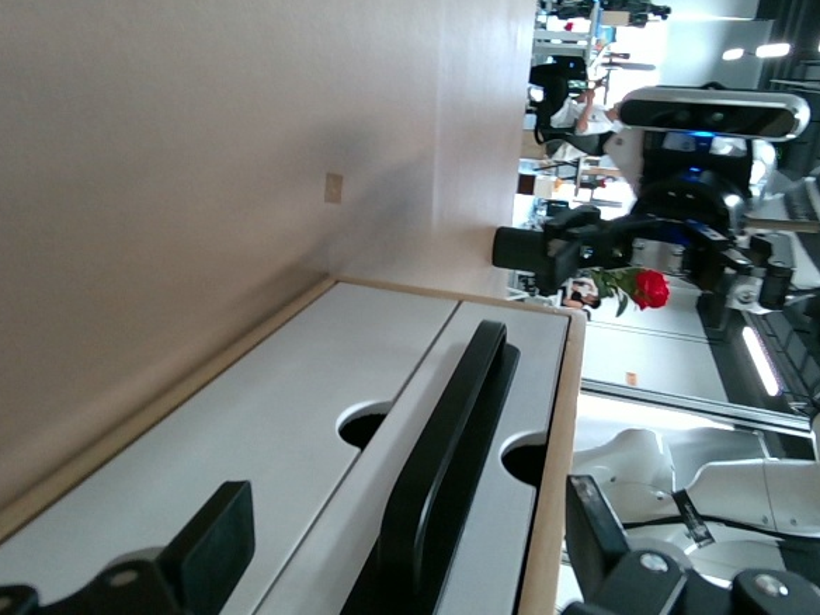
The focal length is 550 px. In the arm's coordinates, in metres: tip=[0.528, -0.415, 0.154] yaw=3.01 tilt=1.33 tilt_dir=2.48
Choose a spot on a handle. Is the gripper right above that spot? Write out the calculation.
Handle: at (457, 434)
Going straight down, the gripper lands at: (8, 392)
Offset right in the image ≈ 0.051 m
Offset up in the image ≈ -0.033 m
Image right, in the arm's axes = (cos(yaw), sin(yaw)) = (cos(3.01), sin(3.01)) = (-0.991, 0.131)
Image up, in the arm's axes = (-sin(yaw), cos(yaw)) = (-0.131, -0.991)
Move = offset right * image right + offset up * image up = 0.051 * (-0.991, 0.131) + (-0.033) * (-0.131, -0.991) = (-0.046, 0.039) m
New position = tip + move = (0.528, -0.415) + (-0.046, 0.039) = (0.482, -0.376) m
Length of the move = sqrt((-0.046)^2 + 0.039^2) = 0.060 m
Lined up (within 0.02 m)? 0.060 >= 0.02, so no
